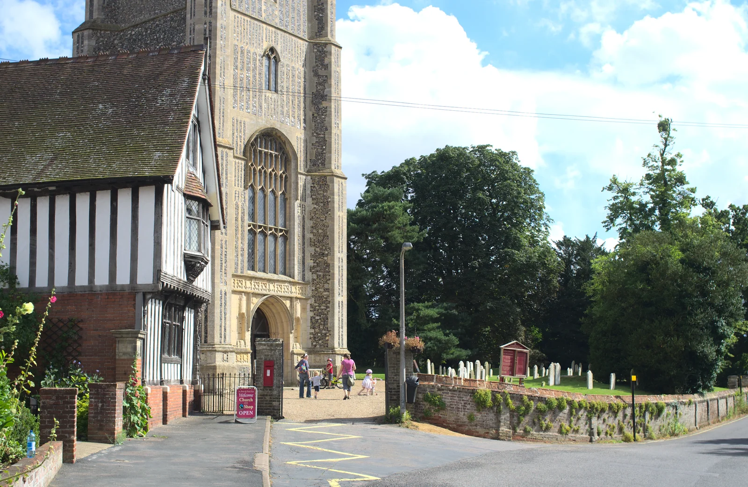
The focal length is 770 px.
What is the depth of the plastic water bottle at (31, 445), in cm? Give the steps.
Edges: (32, 429), (30, 457)
Real size ≈ 32.4 cm
Size in pixels = √((32 - 30)² + (457 - 429)²) = 28 px
Depth = focal length · real size / size in pixels = 770 · 32.4 / 28 = 891.0 cm
